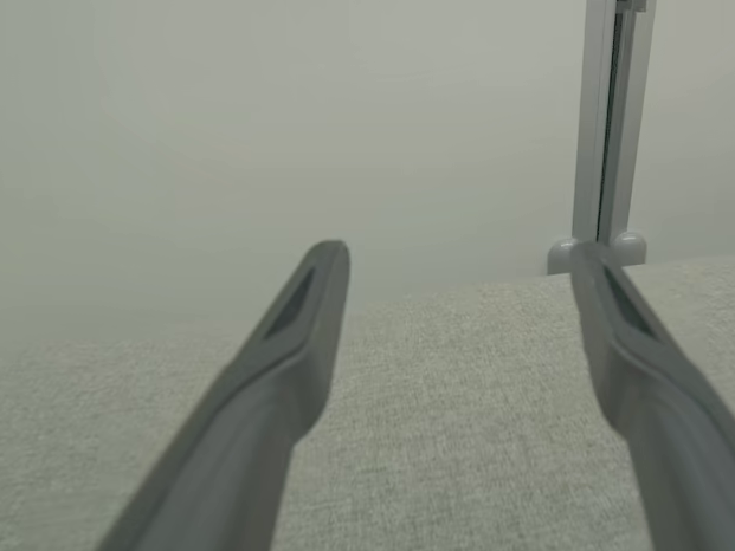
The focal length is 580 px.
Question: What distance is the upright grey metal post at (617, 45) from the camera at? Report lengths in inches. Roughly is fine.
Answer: Approx. 20 in

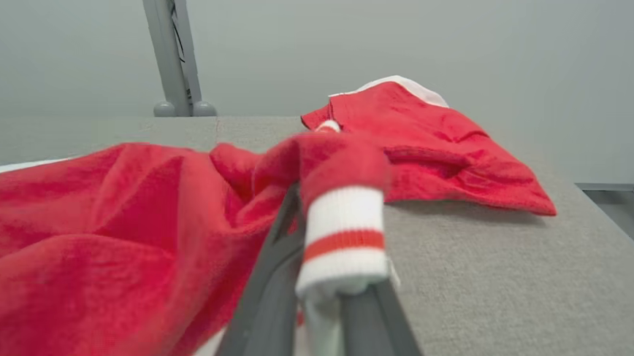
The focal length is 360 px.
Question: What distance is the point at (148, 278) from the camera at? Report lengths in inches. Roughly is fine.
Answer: Approx. 6 in

